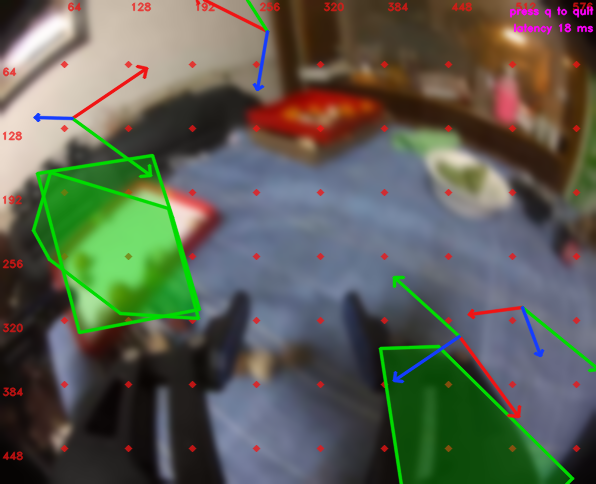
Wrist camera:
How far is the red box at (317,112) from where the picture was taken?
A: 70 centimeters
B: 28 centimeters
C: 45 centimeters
C: 45 centimeters
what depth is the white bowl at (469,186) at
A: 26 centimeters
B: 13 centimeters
A: 26 centimeters
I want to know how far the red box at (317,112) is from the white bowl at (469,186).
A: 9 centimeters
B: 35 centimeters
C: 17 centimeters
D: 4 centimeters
B: 35 centimeters
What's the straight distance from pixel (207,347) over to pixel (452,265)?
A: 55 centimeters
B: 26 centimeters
B: 26 centimeters
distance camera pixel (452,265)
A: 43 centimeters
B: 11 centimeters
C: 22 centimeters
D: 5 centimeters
C: 22 centimeters
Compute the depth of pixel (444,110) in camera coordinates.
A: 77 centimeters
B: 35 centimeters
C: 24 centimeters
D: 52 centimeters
D: 52 centimeters
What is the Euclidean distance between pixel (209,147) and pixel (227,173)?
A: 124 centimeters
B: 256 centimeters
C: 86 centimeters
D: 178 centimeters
C: 86 centimeters
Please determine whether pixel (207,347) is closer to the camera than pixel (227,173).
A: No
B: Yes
B: Yes
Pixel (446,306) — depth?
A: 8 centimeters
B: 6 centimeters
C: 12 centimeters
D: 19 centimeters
D: 19 centimeters
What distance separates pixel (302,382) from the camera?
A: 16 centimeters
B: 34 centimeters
A: 16 centimeters
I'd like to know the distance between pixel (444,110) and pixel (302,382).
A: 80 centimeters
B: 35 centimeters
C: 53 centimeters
A: 80 centimeters
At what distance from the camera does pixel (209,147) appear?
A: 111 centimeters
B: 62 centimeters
A: 111 centimeters
